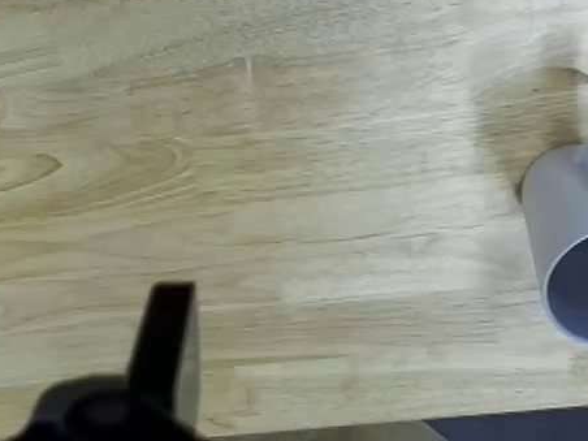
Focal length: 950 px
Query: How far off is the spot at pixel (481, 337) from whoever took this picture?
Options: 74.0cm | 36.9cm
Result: 74.0cm
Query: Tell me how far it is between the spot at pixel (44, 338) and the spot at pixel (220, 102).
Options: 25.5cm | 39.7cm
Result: 25.5cm
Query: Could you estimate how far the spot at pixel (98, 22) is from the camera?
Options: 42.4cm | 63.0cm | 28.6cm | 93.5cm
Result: 63.0cm
